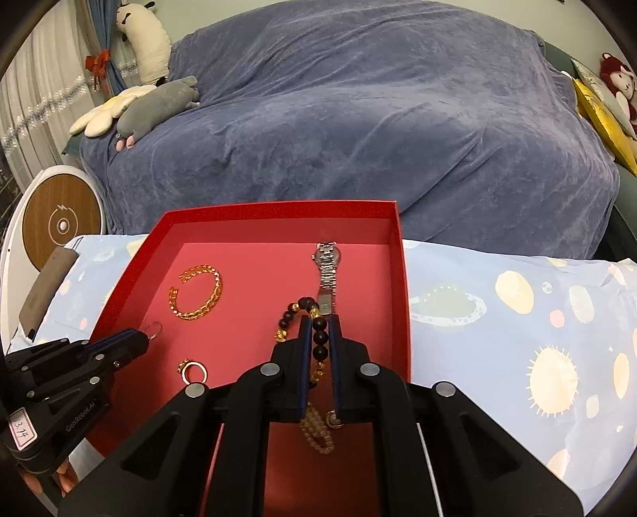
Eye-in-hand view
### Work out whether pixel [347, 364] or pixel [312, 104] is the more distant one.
pixel [312, 104]

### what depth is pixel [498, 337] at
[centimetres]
around 14.9 centimetres

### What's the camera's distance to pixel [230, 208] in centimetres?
around 21.9 centimetres

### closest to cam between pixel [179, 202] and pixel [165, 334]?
pixel [165, 334]

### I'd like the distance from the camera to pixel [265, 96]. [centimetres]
around 76.2 centimetres

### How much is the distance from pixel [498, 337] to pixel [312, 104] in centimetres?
around 66.3 centimetres

